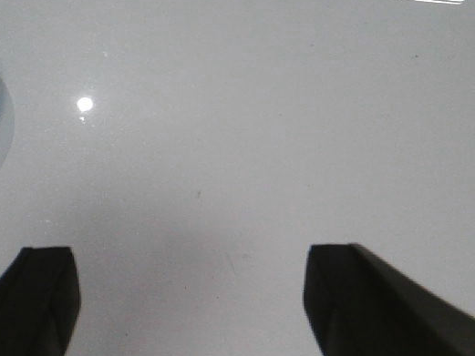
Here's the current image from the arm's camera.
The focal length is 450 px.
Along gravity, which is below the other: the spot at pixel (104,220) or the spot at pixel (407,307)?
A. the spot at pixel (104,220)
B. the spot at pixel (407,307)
A
